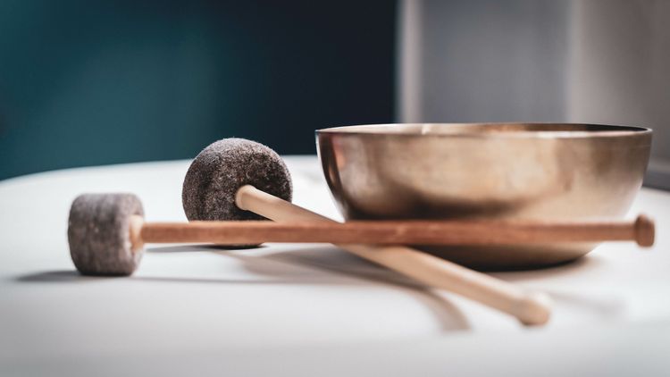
Query: Between the rounded mallet tip near column 231, row 176 and the surface at column 488, row 263, which is further from where the shot was taken?
Result: the rounded mallet tip near column 231, row 176
Query: How far is it from the surface at column 81, row 272 over to the mallet near column 127, row 230?
Result: 4 cm
Query: Estimate, in the real 3D scene, the distance from the rounded mallet tip near column 231, row 176 to the brass singing bowl near column 488, row 177.
Result: 18 cm
Query: How much distance separates the camera from the mallet near column 127, row 230?
Result: 57 cm
Query: how far away is the surface at column 483, row 188 from the camera in this shot
Result: 55 cm
Query: From where this photo was taken, how far away is the brass singing bowl near column 488, row 177?
Result: 55 cm
Query: In this picture, how far from the camera is the surface at column 529, row 311?
Result: 48 cm
